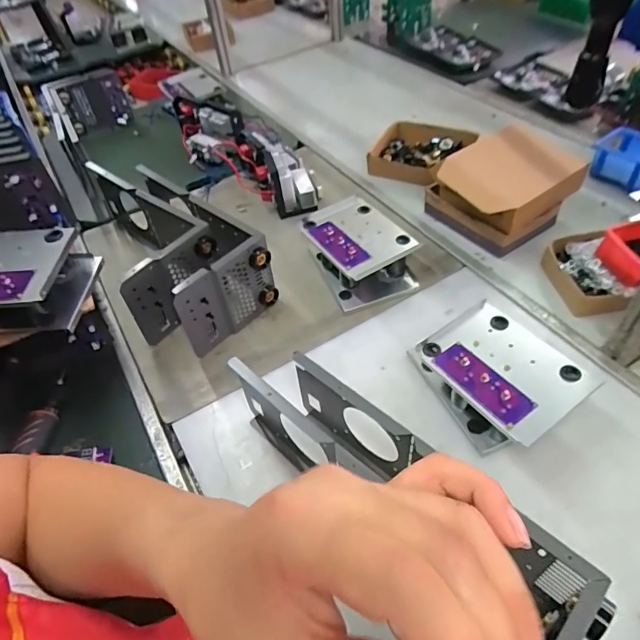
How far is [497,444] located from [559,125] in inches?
37.52

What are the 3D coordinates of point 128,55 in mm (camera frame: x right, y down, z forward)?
(-775, -1069, 1890)

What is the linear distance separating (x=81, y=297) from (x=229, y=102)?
0.918m

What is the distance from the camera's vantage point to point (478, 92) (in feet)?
4.391

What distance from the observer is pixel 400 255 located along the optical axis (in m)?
0.805

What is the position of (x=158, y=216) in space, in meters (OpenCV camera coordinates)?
(-0.322, -0.207, 0.934)

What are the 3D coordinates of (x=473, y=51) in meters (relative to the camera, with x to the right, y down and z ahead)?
(0.466, -0.814, 1.420)

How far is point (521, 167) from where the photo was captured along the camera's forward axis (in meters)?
0.982

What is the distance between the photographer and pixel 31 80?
1.904 meters

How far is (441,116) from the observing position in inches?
52.42

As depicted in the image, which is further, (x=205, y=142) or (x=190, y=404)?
(x=205, y=142)

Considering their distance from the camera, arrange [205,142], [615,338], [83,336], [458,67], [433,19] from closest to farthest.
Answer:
[615,338], [83,336], [205,142], [458,67], [433,19]

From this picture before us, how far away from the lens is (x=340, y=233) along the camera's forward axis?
86.5 centimetres

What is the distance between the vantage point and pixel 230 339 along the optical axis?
821 mm

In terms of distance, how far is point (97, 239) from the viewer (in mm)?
1121

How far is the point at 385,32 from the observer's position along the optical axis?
159.4 cm

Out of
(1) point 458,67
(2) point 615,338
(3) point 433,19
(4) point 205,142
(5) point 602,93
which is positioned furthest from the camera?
(3) point 433,19

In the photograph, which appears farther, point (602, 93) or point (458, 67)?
point (458, 67)

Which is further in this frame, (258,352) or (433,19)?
(433,19)

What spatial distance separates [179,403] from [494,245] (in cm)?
61.7

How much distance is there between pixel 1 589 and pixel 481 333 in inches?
24.46

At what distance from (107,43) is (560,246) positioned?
189.5 cm

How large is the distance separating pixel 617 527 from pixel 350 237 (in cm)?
59.3
